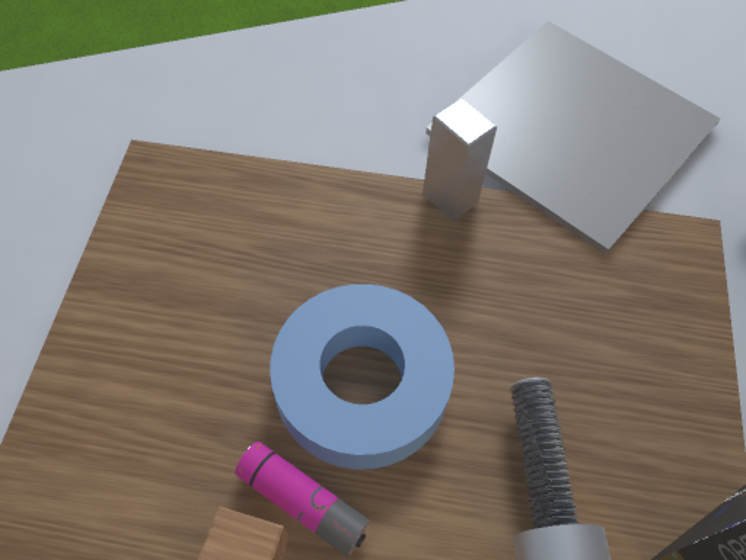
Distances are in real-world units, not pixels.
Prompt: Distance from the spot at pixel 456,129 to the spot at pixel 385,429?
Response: About 0.120 m

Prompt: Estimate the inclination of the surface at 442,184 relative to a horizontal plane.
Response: About 90 deg

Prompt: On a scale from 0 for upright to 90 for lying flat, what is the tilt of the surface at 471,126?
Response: About 90 deg

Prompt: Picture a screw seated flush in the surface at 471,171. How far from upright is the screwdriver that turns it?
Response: About 90 deg

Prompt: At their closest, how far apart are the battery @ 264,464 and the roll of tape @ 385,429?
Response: About 0.009 m

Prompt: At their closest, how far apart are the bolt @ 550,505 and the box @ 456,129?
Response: About 0.086 m

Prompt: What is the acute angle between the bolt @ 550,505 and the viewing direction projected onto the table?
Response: About 6 deg

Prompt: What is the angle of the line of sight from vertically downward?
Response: About 30 deg

